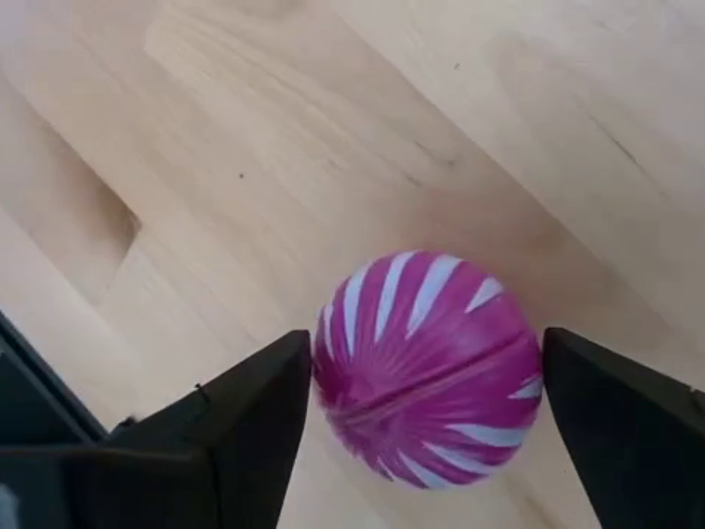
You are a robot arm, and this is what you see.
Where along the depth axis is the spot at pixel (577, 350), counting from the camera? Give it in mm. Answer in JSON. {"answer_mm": 88}
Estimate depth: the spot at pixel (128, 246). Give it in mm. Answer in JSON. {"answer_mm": 175}
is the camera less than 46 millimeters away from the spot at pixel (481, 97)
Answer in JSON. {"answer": false}
